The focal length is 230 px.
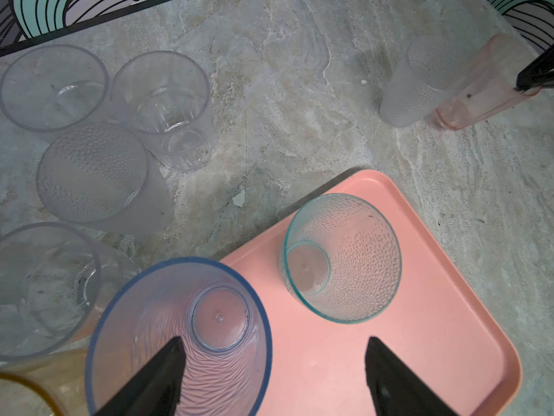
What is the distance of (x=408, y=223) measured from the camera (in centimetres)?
28.9

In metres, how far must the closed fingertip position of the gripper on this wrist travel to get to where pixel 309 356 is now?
0.17

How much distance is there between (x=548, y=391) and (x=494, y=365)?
0.06 metres

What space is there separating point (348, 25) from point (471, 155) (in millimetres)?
262

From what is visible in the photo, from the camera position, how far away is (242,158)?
0.962 feet

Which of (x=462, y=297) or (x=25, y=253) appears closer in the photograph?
(x=25, y=253)

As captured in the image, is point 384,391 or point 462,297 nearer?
point 384,391

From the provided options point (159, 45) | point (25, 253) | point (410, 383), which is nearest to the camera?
point (410, 383)

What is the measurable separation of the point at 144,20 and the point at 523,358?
62.6cm

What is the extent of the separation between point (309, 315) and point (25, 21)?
1.694 feet

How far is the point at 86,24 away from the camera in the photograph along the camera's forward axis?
34.3 centimetres

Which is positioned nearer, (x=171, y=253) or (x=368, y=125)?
(x=171, y=253)

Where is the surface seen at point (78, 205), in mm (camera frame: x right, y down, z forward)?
(-151, -2, 176)

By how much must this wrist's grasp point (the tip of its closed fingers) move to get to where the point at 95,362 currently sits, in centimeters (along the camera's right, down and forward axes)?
(-8.0, 1.2, 0.7)

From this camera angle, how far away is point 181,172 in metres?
0.28

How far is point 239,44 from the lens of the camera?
1.123ft

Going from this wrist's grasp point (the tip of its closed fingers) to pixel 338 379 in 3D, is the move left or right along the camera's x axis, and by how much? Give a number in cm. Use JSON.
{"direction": "right", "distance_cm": 6.3}

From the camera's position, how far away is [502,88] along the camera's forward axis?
10.74 inches

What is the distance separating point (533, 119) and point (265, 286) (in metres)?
0.46

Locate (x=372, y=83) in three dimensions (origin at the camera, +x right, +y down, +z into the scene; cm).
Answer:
(14.1, -17.2, 34.8)

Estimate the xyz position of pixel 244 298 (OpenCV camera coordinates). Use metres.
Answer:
(-0.016, 0.043, 0.118)

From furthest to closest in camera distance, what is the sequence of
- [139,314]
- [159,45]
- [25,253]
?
[159,45], [25,253], [139,314]

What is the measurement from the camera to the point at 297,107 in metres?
0.32

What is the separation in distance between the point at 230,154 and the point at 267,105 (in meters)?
0.08

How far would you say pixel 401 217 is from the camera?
0.29 metres

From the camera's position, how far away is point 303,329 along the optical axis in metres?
0.24

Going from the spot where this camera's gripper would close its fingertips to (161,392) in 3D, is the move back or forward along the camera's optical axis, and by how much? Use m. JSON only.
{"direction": "back", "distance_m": 0.022}
